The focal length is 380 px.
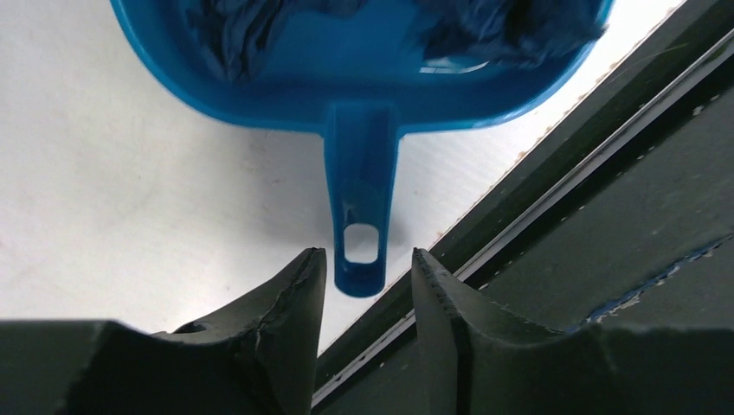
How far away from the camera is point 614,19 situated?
0.106 m

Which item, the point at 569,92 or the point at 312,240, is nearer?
the point at 569,92

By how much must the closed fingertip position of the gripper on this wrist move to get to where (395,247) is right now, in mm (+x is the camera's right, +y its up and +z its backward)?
(11, 3, -10)

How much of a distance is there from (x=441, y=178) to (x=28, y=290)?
7.91 inches

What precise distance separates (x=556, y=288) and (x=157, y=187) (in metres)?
0.180

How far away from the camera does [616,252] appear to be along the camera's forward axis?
164 millimetres

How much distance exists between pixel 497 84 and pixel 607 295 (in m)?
0.132

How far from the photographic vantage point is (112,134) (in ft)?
0.422

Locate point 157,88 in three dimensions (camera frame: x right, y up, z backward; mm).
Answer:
(-69, 39, -119)

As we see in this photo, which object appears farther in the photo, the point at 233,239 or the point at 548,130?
the point at 233,239

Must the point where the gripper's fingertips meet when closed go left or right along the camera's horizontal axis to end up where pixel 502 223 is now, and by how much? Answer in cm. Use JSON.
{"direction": "right", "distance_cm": 5.6}

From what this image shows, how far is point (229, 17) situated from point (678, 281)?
8.22 inches

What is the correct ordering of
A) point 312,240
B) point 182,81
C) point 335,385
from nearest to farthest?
point 182,81 < point 312,240 < point 335,385

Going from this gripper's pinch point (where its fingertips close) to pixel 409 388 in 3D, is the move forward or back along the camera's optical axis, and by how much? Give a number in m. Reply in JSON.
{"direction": "forward", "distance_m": 0.083}

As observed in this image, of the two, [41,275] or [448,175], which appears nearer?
[448,175]

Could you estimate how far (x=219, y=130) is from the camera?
128 millimetres

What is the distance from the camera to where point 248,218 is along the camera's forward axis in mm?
151

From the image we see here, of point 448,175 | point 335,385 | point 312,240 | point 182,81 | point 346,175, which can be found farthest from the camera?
point 335,385

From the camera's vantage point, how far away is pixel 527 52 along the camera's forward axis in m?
0.088

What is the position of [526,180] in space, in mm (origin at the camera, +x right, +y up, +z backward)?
(59, 12, -143)

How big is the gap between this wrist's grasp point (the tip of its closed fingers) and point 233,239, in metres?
0.058

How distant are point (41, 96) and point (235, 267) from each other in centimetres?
9.1

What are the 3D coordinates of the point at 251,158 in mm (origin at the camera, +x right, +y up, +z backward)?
(-43, 19, -134)

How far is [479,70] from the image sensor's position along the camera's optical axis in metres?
0.107

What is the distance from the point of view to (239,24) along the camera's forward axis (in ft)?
0.300

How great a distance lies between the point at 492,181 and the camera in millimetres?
139

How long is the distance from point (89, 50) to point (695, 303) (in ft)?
0.878
